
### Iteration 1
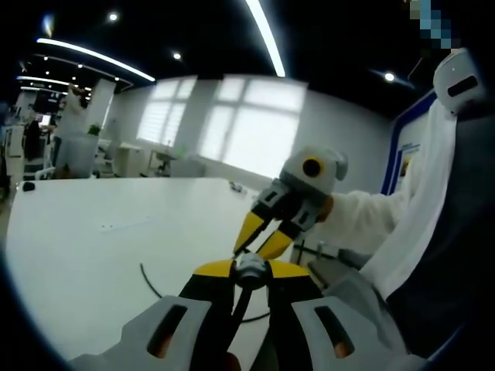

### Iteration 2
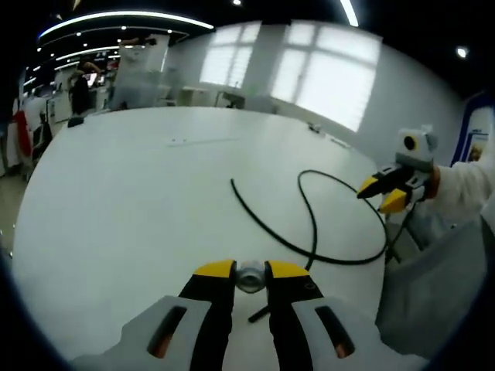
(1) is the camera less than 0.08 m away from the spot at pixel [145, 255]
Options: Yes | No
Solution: No
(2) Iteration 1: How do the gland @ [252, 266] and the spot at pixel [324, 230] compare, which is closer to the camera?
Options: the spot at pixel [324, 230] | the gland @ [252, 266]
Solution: the gland @ [252, 266]
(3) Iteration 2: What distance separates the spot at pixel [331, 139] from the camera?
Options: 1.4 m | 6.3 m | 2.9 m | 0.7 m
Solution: 1.4 m
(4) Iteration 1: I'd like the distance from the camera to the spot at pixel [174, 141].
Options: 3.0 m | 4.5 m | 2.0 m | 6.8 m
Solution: 3.0 m
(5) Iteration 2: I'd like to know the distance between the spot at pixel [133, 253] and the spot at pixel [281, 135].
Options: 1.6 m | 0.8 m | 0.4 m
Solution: 0.8 m
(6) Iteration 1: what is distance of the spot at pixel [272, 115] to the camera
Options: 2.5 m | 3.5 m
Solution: 2.5 m
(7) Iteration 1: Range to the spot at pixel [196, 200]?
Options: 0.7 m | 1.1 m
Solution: 1.1 m
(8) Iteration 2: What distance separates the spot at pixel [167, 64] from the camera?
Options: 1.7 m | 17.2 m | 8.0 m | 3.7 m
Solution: 3.7 m
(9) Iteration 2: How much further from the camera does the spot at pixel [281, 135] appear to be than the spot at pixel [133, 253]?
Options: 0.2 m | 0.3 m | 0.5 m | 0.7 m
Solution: 0.7 m
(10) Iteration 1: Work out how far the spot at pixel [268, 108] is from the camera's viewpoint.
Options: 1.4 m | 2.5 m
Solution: 2.5 m
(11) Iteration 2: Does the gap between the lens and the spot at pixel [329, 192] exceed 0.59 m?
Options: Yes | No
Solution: No
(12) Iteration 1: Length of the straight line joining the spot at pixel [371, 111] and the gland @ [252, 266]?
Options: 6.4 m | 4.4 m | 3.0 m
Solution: 3.0 m
